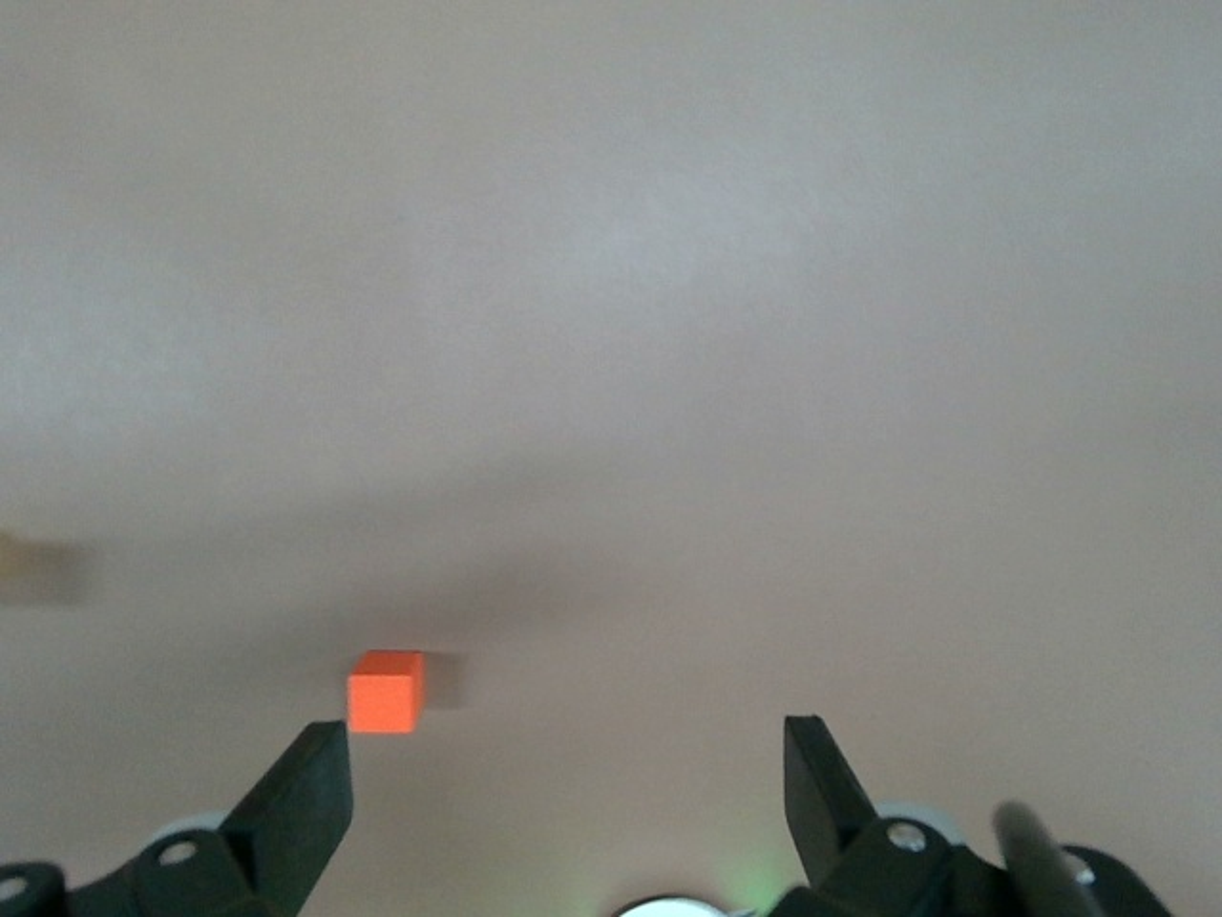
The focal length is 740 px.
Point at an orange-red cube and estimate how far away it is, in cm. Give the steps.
Location: (388, 677)
Opposite edges: (385, 650), (385, 732)
Span in pixels = 732 - 650 = 82 px
True span ≈ 6.7 cm
Depth = focal length × true span / span in pixels = 740 × 6.7 / 82 = 60.5 cm
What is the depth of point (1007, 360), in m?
0.622
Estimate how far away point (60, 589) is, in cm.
61.5
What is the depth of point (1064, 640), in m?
0.668
